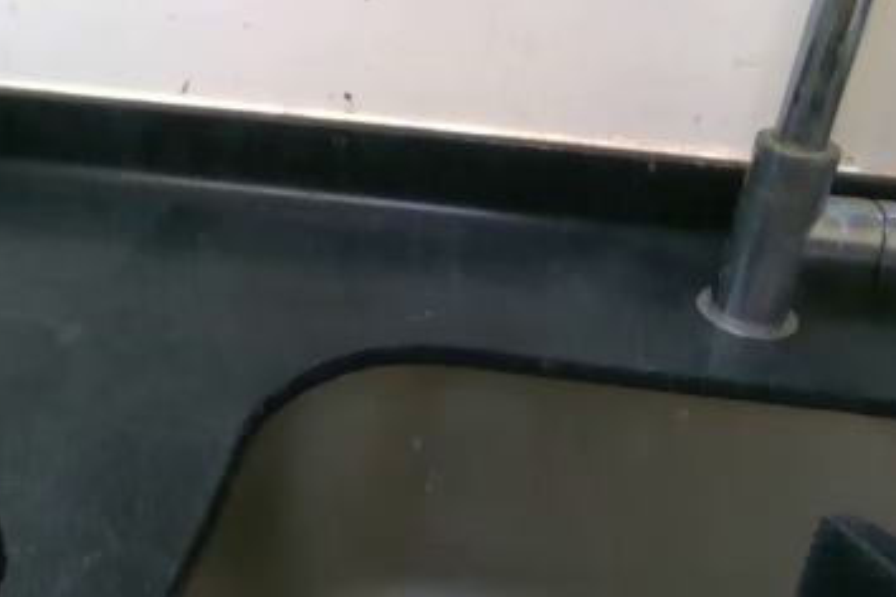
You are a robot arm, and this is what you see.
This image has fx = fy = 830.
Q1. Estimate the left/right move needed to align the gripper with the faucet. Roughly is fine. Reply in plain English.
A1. With respect to the gripper tips, the lateral displacement of the faucet is 18 centimetres right.

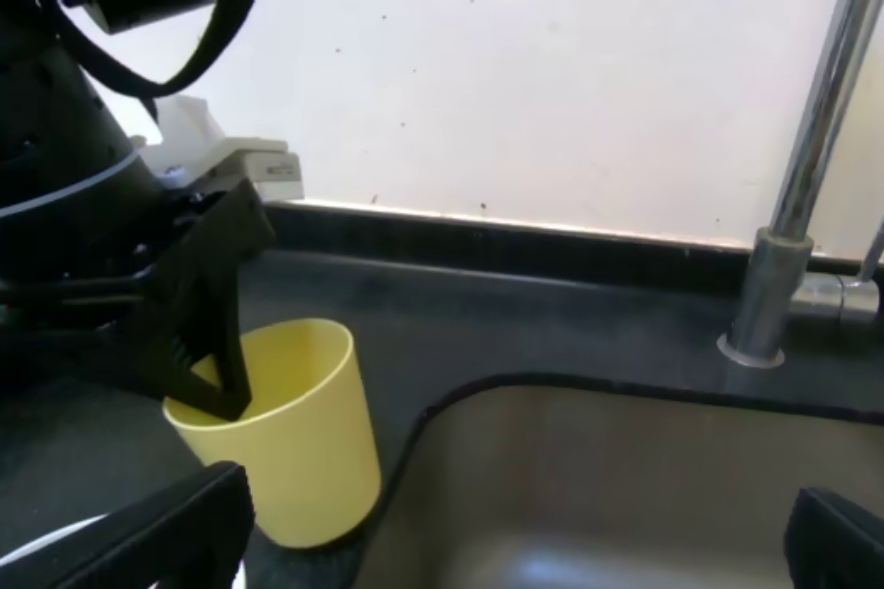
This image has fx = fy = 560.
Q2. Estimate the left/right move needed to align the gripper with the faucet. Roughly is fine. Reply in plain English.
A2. With respect to the gripper tips, the lateral displacement of the faucet is 18 centimetres right.

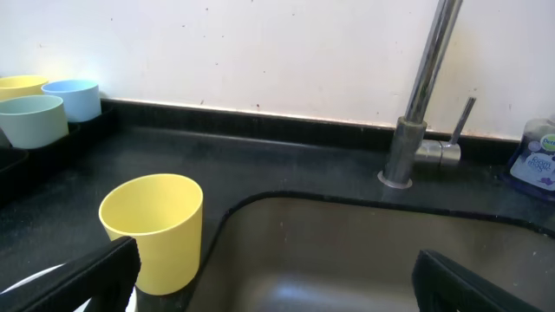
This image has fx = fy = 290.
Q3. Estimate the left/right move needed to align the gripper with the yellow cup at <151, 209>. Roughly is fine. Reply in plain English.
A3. With respect to the gripper tips, the lateral displacement of the yellow cup at <151, 209> is 12 centimetres left.

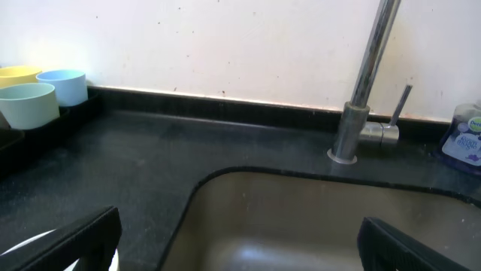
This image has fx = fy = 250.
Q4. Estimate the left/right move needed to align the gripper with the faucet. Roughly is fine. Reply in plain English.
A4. With respect to the gripper tips, the lateral displacement of the faucet is 18 centimetres right.

